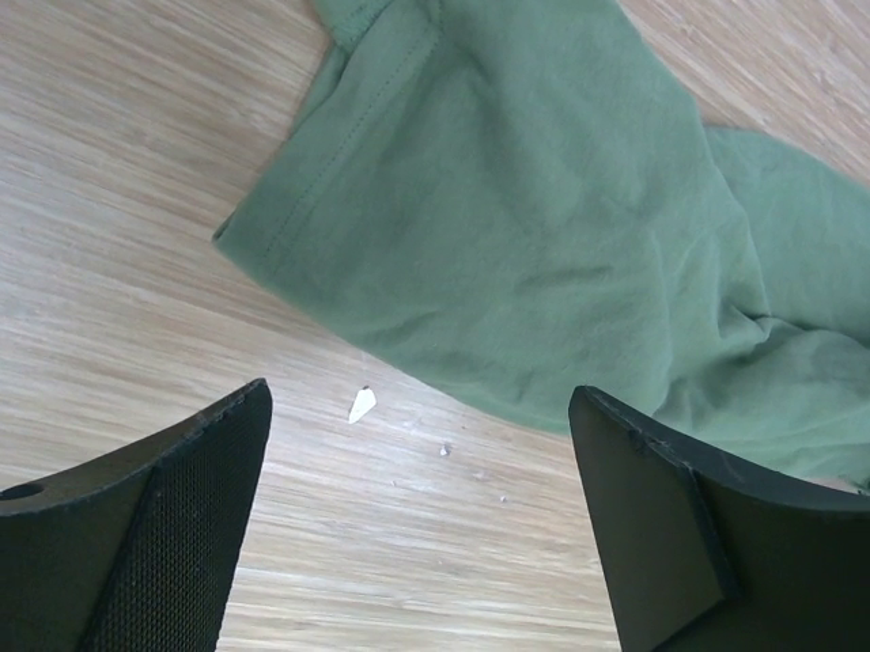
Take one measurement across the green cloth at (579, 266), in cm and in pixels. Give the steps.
Physical size: about 15.0 cm
Edges: (515, 420), (664, 67)
Size in the image = sqrt((664 - 515)^2 + (420 - 67)^2) = 383 px
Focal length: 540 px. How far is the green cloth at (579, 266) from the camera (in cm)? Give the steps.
Distance = focal length * physical size / size in the image = 540 * 15.0 / 383 = 21.1 cm
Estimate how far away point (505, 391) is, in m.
0.23
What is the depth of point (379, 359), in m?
0.22
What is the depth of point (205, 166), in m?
0.18
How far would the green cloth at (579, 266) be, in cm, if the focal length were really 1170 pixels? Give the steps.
Distance = focal length * physical size / size in the image = 1170 * 15.0 / 383 = 45.8 cm
